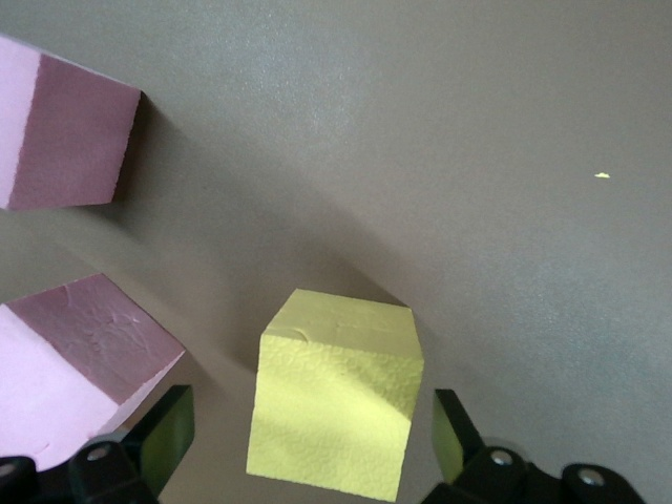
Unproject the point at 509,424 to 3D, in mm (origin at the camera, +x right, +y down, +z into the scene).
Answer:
(90, 89, 213)

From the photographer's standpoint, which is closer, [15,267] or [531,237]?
[531,237]

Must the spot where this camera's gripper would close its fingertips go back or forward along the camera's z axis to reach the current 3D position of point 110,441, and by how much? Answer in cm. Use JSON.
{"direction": "back", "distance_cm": 5.5}

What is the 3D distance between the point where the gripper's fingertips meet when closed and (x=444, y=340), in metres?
0.080

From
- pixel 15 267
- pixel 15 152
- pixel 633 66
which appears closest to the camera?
pixel 15 152

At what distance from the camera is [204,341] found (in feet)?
0.723

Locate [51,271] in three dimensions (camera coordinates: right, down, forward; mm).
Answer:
(-158, 8, 221)

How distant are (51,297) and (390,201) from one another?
0.161 metres

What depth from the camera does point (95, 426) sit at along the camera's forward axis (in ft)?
0.547

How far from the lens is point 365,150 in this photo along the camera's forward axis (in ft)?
0.634

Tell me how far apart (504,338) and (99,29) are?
0.249 metres

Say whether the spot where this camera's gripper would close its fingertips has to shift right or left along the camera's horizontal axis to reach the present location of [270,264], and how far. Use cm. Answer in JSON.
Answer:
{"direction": "left", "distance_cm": 2.5}

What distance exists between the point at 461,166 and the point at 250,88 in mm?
106

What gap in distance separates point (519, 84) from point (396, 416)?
0.498 feet

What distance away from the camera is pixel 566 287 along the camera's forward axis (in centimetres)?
19.6

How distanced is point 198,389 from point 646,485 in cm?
24.4

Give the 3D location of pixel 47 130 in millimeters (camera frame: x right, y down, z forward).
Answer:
(-112, -48, 154)

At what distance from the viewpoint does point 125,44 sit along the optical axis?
19.4cm

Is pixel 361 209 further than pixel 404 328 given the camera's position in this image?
Yes

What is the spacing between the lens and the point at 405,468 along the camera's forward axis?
8.81 inches

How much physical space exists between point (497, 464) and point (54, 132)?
0.624ft

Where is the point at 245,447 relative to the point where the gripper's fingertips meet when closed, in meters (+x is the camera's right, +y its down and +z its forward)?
(-0.043, 0.047, 0.066)

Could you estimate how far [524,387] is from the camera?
20.8cm

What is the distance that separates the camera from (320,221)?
0.202 metres

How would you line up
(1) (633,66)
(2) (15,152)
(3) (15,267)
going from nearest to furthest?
(2) (15,152) < (1) (633,66) < (3) (15,267)

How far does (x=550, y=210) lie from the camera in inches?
7.50
